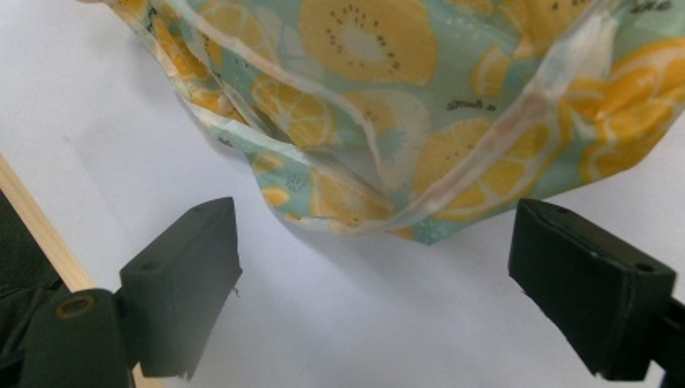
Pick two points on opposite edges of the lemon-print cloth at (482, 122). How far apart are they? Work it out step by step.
True span ≈ 19.4 cm
Endpoints: (201, 122), (672, 122)
Span in the image = 672 - 201 = 471 px
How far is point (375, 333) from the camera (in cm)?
17.9
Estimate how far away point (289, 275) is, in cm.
19.0
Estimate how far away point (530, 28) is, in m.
0.09
